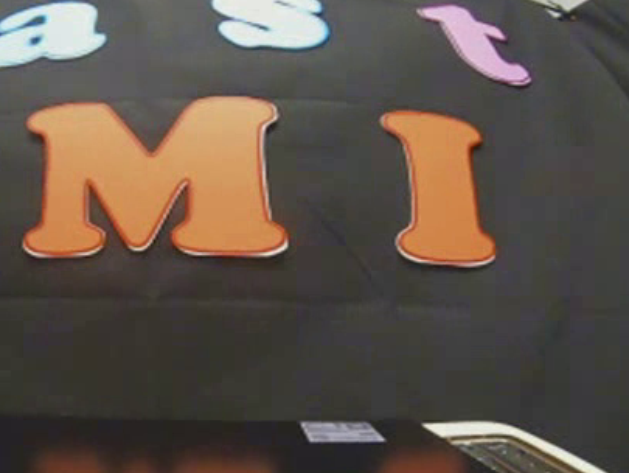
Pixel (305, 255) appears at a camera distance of 72 cm.
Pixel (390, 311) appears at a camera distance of 72 cm.
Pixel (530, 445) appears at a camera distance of 40 cm.
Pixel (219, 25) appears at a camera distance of 77 cm.
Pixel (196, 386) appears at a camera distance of 66 cm.
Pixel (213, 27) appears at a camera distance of 77 cm.
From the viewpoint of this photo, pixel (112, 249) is 67 cm away.
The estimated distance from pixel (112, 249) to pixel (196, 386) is 25 cm.
